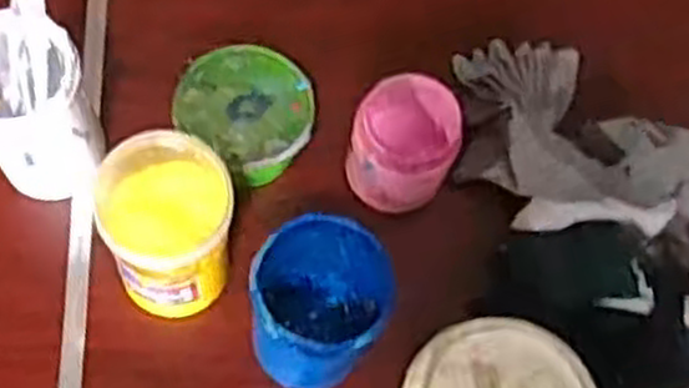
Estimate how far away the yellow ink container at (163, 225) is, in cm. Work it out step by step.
Endpoints: (165, 129), (165, 320)
True size: about 14.5 cm
Size in pixels = 320 - 129 = 191 px
Focal length: about 970 px
Depth = focal length * true size / size in pixels = 970 * 14.5 / 191 = 73.6 cm
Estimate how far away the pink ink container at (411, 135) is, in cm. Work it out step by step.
Endpoints: (405, 73), (405, 214)
True size: about 11.6 cm
Size in pixels = 214 - 73 = 141 px
Depth = focal length * true size / size in pixels = 970 * 11.6 / 141 = 79.8 cm
